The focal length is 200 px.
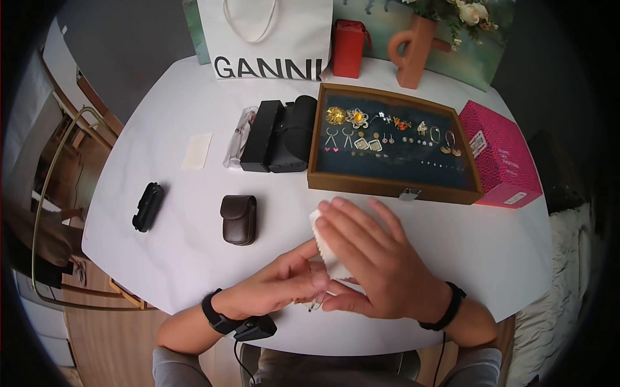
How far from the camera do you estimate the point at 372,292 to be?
0.548 feet

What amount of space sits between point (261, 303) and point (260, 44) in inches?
19.96

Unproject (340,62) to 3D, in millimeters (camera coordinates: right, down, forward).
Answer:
(97, -350, 453)

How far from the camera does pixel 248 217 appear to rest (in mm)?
293

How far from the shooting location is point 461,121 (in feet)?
1.147

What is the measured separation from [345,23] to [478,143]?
45.8cm

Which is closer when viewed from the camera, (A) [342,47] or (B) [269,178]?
(B) [269,178]

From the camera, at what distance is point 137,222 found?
1.035 ft

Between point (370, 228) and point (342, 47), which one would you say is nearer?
point (370, 228)

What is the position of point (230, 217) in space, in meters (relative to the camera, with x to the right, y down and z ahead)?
(-0.115, 0.041, 0.290)

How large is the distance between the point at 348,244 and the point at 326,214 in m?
0.040

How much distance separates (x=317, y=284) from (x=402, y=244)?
10.1 cm

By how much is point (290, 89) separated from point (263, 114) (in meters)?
0.138

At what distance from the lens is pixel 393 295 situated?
0.161 meters

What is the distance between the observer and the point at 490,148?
0.255m

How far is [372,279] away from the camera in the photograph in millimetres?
167

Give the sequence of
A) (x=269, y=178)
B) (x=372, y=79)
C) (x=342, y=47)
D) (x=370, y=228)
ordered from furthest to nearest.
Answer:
(x=372, y=79)
(x=342, y=47)
(x=269, y=178)
(x=370, y=228)

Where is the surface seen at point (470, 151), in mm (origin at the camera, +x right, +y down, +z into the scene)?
(368, -88, 318)

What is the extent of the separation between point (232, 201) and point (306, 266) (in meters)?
0.161

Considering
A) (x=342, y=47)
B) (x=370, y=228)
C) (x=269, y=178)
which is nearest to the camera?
(x=370, y=228)

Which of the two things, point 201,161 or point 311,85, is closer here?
point 201,161

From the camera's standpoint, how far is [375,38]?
0.422 metres

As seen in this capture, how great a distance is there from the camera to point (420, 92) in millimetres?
467
